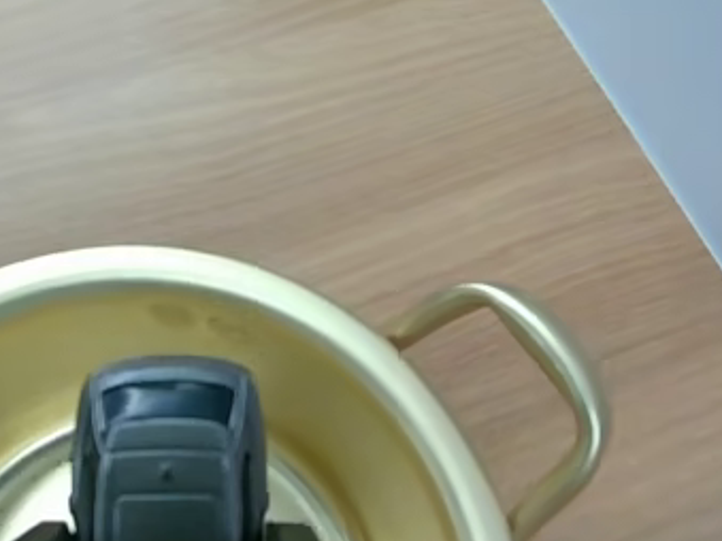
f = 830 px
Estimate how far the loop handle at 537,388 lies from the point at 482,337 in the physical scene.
About 2.4 cm
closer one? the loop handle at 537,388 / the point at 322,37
The loop handle at 537,388
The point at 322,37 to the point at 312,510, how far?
About 18.5 cm
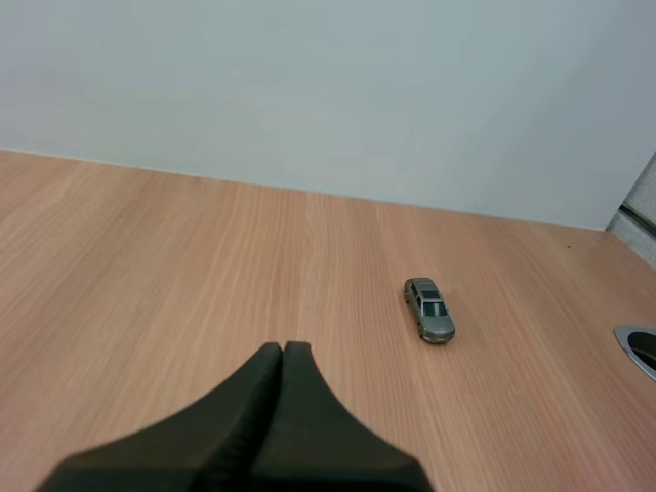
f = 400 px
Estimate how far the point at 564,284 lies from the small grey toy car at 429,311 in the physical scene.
About 19.0 cm
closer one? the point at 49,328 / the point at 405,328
The point at 49,328
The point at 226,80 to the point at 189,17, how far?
About 6.3 cm
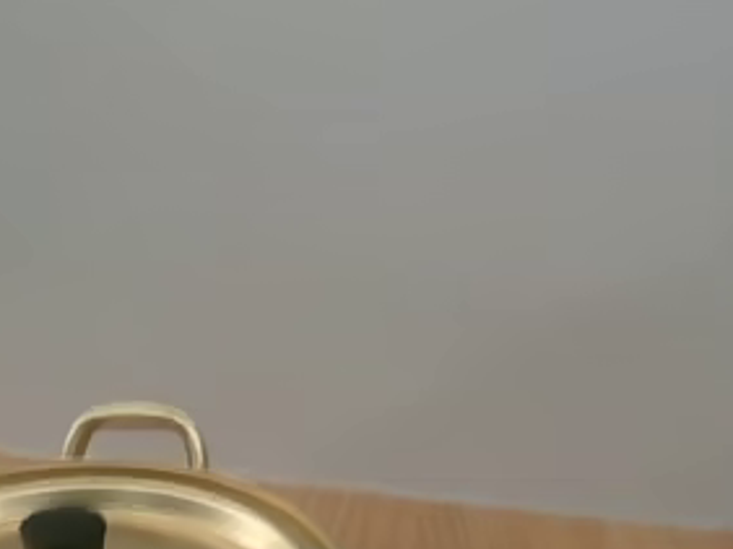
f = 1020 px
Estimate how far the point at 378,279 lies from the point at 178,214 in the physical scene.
About 9.7 cm
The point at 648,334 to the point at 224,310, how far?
About 20.1 cm
